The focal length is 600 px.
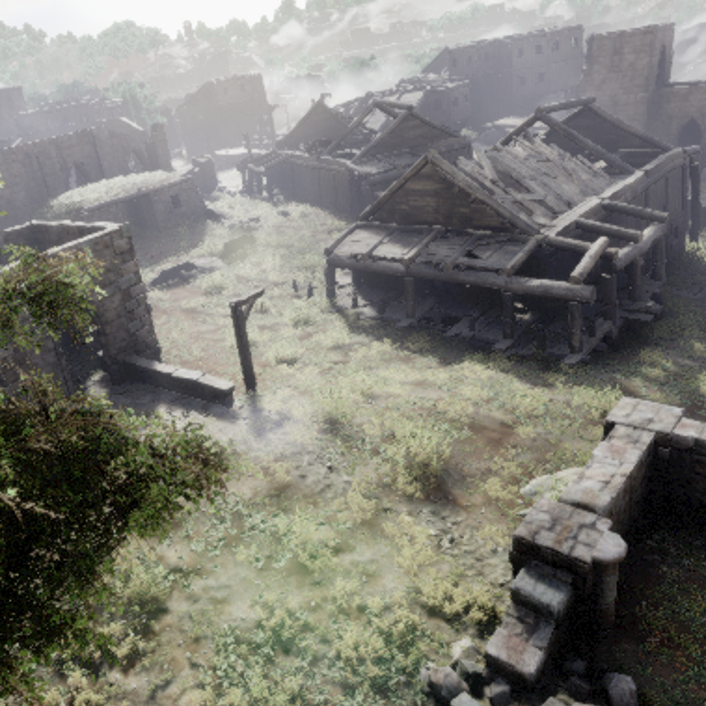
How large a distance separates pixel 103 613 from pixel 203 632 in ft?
6.86

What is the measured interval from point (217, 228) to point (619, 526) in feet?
96.4

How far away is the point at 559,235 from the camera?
78.8ft

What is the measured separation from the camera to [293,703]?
33.9 ft

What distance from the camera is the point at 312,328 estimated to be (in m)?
26.1

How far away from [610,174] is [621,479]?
2163 cm

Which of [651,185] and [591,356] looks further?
[651,185]

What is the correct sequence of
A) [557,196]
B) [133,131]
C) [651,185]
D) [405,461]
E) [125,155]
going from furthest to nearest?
1. [133,131]
2. [125,155]
3. [651,185]
4. [557,196]
5. [405,461]

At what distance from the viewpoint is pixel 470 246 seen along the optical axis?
24.3 metres

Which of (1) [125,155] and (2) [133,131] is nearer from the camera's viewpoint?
(1) [125,155]

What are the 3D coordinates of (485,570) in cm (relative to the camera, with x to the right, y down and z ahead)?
(266, 455, 1342)

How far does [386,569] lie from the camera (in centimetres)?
1329

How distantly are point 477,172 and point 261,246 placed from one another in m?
14.1

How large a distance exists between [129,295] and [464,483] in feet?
41.3

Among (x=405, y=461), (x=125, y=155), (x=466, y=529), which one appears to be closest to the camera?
(x=466, y=529)

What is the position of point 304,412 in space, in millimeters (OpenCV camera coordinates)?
(-1529, 1722, 17728)

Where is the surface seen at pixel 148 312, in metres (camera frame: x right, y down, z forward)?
(-7.54, -1.53, 20.85)

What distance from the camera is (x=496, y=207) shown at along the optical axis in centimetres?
2410

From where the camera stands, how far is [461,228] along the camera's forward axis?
84.0ft

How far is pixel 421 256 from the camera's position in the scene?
82.2 ft

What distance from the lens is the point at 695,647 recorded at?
11.9m

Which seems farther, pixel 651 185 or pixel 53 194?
pixel 53 194

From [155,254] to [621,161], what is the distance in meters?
24.3
